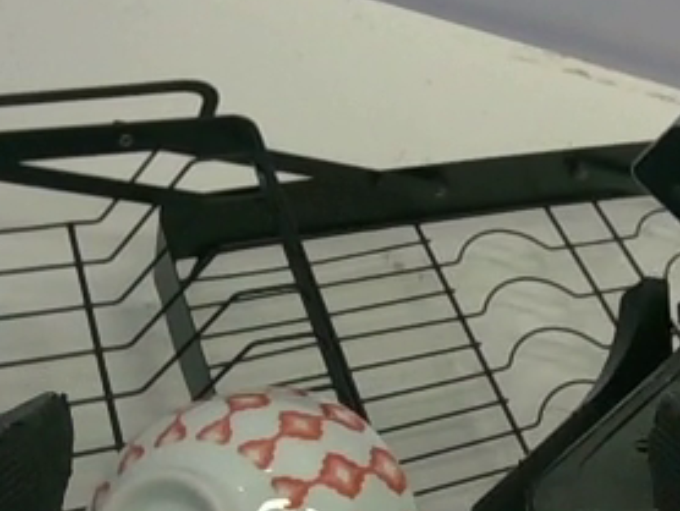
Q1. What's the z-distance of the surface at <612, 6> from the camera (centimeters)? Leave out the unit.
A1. 69.6

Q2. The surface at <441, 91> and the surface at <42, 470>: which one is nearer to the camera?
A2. surface at <42, 470>

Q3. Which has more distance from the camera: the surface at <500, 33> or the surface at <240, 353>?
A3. surface at <500, 33>

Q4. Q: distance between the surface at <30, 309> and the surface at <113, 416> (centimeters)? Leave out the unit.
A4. 7.7

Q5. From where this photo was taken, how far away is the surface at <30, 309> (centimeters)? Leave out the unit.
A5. 48.7

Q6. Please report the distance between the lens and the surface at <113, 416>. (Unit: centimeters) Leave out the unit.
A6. 45.3

